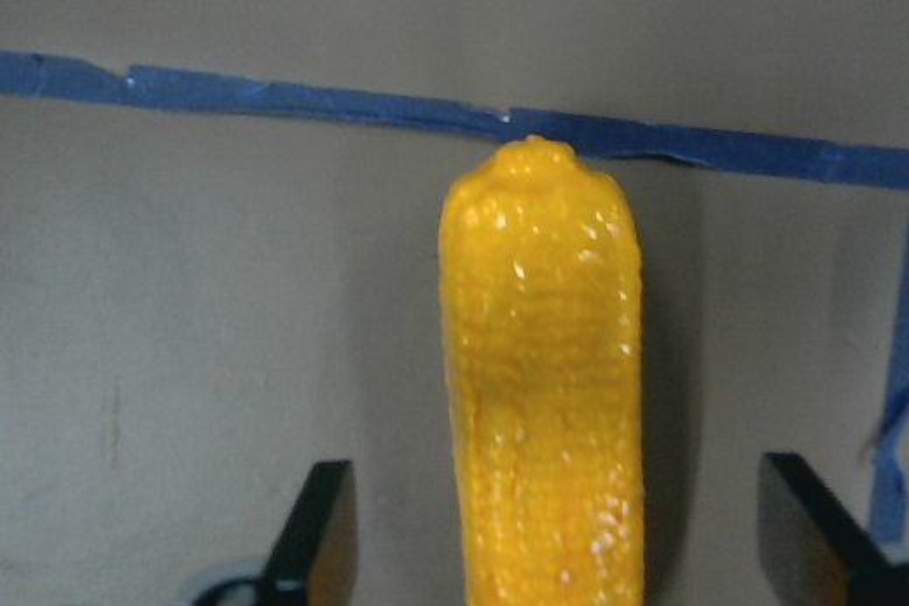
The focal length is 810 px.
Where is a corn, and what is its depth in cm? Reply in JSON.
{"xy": [537, 243], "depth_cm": 15.7}
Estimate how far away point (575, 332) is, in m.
0.158
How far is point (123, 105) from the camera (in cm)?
18.6
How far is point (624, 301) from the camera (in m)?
0.161
